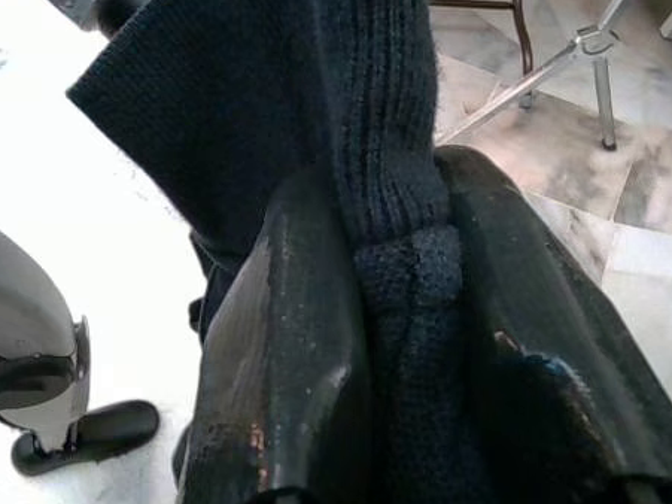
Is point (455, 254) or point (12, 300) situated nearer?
point (455, 254)

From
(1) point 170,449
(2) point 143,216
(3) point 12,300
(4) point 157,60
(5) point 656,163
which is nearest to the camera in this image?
(4) point 157,60

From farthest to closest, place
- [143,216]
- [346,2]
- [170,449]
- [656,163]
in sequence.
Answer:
[656,163] → [143,216] → [170,449] → [346,2]

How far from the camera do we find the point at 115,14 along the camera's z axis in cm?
28.1

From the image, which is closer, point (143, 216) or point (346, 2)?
point (346, 2)

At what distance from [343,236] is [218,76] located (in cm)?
5.0

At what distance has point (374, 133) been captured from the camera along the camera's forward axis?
2.71 inches

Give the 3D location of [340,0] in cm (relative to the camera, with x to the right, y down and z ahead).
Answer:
(0.1, -2.8, 6.4)

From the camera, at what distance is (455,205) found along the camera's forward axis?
0.072m

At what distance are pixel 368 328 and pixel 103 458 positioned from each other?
902 mm

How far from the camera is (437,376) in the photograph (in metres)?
0.066

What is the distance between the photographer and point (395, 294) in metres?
0.066

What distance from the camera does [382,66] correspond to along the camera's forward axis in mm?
66

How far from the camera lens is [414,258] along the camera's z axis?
2.57 inches

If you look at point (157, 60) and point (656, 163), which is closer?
point (157, 60)

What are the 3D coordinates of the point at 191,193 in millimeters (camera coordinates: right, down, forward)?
(-29, -12, 122)

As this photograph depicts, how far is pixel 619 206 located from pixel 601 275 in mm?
185

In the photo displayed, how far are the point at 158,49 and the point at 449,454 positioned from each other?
78mm

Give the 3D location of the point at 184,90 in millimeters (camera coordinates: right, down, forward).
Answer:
(-27, -29, 106)

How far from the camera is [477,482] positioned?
6.7cm

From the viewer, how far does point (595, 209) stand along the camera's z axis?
1.236 m

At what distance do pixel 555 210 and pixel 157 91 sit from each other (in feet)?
3.957

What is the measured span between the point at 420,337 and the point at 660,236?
1.342 m
